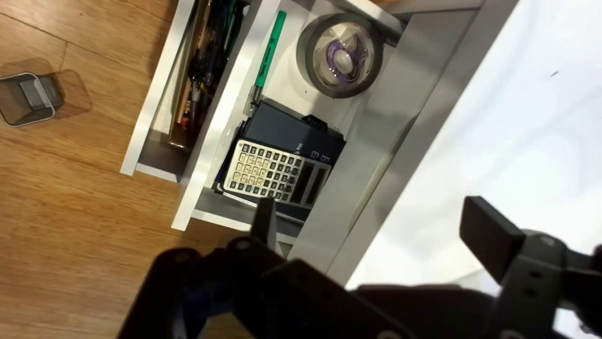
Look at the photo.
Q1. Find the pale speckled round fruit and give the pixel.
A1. The camera can't see the pale speckled round fruit from here.

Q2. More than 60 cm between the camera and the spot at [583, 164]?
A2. no

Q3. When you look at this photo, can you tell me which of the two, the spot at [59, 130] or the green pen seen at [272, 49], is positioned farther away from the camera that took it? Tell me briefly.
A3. Probably the spot at [59, 130].

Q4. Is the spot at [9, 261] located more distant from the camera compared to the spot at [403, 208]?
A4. yes

